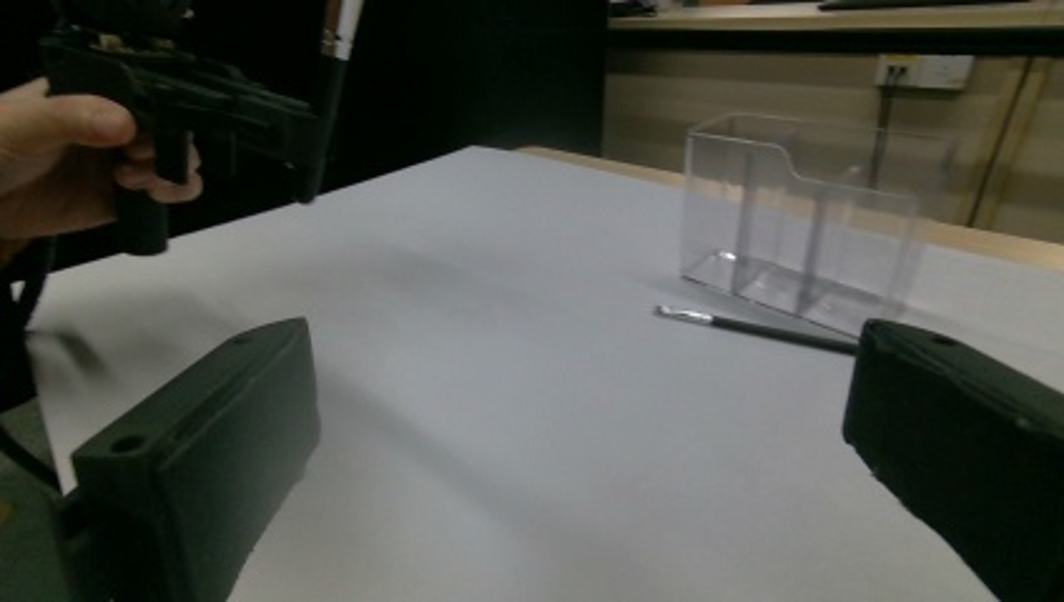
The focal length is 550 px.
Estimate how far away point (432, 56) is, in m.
1.251
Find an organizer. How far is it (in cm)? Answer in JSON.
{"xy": [804, 244], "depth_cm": 30.0}
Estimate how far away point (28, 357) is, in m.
0.353
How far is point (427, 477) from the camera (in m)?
0.241
